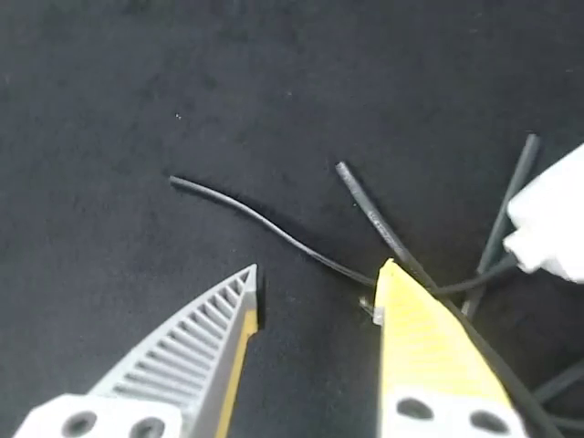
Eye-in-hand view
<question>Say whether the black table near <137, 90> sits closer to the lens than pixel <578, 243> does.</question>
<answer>no</answer>
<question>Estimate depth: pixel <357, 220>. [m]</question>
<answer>approx. 0.152 metres</answer>
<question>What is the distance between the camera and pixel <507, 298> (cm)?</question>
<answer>approx. 14.3 centimetres</answer>
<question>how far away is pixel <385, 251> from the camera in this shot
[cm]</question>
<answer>approx. 15.0 centimetres</answer>
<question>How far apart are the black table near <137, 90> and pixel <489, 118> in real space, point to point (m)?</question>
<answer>approx. 0.134 metres</answer>
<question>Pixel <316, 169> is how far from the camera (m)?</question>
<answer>approx. 0.155 metres</answer>
